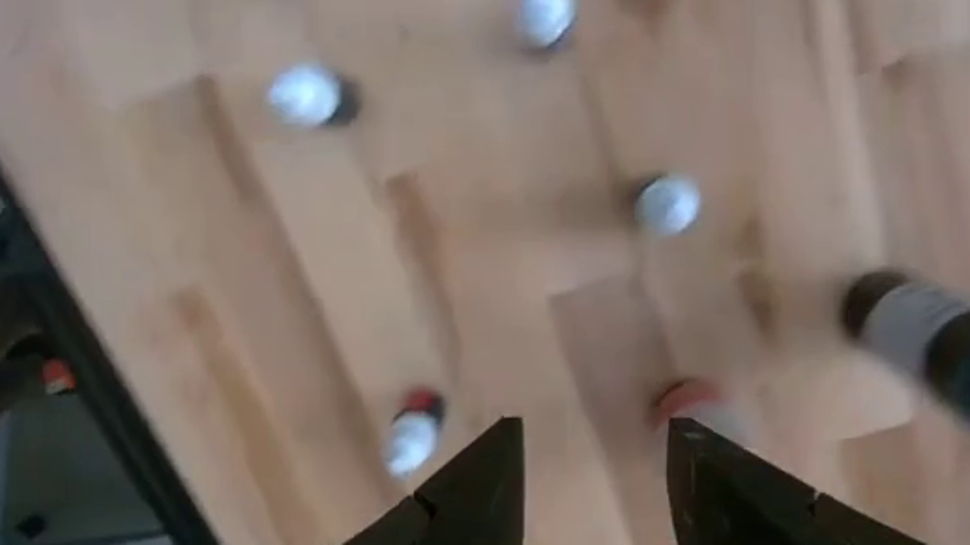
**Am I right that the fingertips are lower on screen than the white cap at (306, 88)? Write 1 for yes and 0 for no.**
1.

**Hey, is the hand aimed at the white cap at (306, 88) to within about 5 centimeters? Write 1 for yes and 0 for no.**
0

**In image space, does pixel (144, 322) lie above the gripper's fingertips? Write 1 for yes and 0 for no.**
1.

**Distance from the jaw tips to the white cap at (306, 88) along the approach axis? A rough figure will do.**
0.11 meters in the pointing direction.

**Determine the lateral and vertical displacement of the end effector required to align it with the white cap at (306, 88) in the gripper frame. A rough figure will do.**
It's 0.08 meters to the left and 0.06 meters up.

